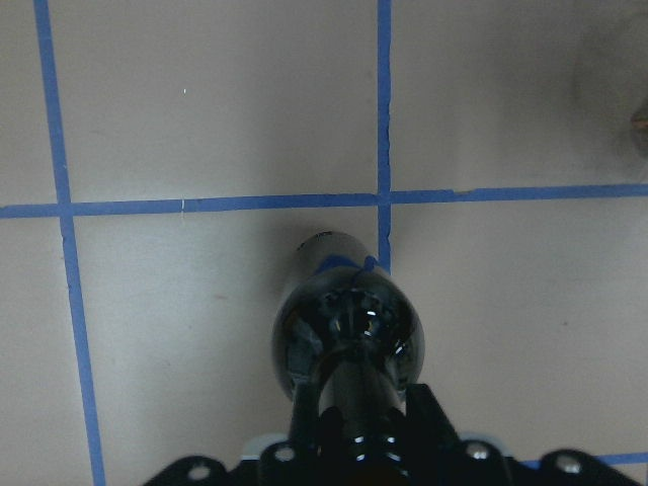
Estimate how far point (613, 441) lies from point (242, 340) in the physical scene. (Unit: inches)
Roughly 13.3 in.
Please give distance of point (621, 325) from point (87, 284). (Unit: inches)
Roughly 17.1 in.
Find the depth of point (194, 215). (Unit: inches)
Roughly 14.0 in.
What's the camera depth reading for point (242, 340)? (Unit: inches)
Roughly 14.8 in.
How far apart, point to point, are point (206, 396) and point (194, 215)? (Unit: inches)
Roughly 5.9 in.
